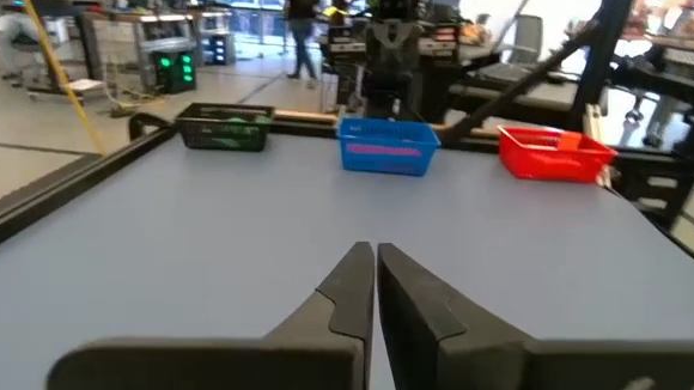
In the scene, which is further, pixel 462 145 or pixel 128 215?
pixel 462 145

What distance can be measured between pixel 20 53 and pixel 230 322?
5.520 meters

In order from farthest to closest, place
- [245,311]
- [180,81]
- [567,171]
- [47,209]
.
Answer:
[180,81]
[567,171]
[47,209]
[245,311]

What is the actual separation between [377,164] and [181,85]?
15.478 feet

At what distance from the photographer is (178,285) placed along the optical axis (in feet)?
1.089

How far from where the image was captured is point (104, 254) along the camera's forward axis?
36.4cm

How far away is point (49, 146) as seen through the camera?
111.81 inches

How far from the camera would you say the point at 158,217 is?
0.431 metres

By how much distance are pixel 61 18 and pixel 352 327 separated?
525.6 cm

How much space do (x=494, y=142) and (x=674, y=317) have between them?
1.445 ft

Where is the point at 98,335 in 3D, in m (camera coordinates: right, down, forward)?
(-0.181, 0.102, 0.275)

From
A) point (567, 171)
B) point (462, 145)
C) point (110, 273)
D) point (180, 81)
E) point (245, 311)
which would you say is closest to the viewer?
point (245, 311)

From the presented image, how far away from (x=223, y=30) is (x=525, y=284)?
18.580ft

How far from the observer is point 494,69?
1.052 m

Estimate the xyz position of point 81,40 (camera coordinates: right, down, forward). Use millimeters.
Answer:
(-2983, -1743, 4264)

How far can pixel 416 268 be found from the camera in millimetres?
87

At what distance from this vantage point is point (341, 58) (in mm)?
563

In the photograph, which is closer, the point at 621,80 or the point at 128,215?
the point at 128,215

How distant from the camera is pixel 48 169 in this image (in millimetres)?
2476

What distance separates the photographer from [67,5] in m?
3.815

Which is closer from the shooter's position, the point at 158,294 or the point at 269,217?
the point at 158,294

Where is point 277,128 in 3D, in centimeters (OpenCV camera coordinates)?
(-13.5, -12.8, 74.5)

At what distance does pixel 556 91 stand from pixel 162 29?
492.4 cm
